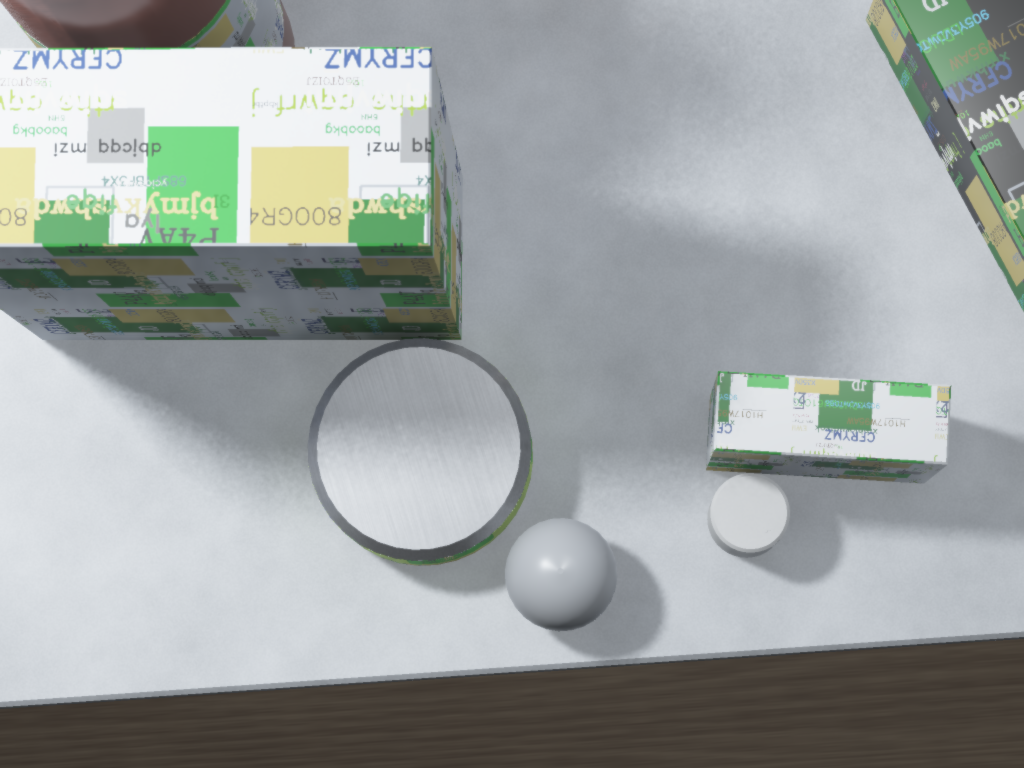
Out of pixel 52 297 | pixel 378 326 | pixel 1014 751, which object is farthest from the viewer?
pixel 1014 751

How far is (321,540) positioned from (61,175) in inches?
9.15

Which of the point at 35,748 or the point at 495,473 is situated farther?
the point at 35,748

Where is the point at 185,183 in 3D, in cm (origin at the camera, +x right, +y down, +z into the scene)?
(-10.5, -6.4, 84.2)

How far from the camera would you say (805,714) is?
6.067 feet

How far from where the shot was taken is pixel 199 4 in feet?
2.860

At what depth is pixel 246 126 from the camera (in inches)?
33.21

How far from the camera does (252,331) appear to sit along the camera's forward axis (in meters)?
1.014

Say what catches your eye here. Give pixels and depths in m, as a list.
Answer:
- box [229,194]: 0.841 m
- can [420,451]: 0.992 m

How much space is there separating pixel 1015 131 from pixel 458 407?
23.2cm

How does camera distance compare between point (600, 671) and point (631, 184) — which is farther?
point (600, 671)

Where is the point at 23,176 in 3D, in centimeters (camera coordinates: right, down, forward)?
(-15.7, -6.7, 84.4)

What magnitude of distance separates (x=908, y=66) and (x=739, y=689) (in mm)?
905

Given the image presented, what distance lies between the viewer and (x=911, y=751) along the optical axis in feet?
6.048

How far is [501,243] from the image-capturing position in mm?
1038

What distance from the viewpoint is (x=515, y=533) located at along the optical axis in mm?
1022

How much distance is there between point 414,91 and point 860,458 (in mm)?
225

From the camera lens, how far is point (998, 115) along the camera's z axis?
38.52 inches
